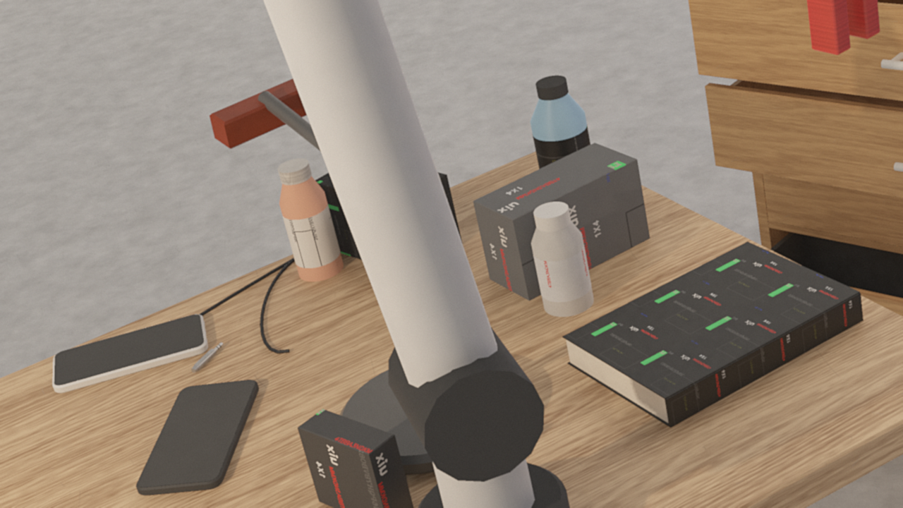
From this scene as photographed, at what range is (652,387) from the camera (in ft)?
4.07

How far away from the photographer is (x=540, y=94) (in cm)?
155.9

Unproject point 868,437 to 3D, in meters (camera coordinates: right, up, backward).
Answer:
(0.302, -0.133, -1.178)

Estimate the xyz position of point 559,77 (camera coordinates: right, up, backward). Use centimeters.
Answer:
(10.4, 17.0, -156.7)

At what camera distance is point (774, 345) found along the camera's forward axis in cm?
126.9

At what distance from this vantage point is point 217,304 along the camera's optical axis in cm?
155.9

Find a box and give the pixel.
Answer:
(353,463)

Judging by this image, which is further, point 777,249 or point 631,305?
point 777,249

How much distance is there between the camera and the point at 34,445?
4.599 ft

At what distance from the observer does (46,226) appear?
383.4 centimetres

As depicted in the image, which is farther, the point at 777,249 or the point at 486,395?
the point at 777,249

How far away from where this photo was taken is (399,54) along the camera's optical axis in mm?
4380

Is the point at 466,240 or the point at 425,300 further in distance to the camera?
the point at 466,240

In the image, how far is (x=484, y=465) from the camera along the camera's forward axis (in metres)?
1.07

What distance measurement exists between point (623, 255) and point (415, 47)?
2.98m

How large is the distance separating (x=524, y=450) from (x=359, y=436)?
0.518 feet

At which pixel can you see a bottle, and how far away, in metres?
(308, 223), 1.538 metres

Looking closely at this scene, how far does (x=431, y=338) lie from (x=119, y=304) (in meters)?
2.46

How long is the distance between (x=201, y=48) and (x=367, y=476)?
12.223 ft
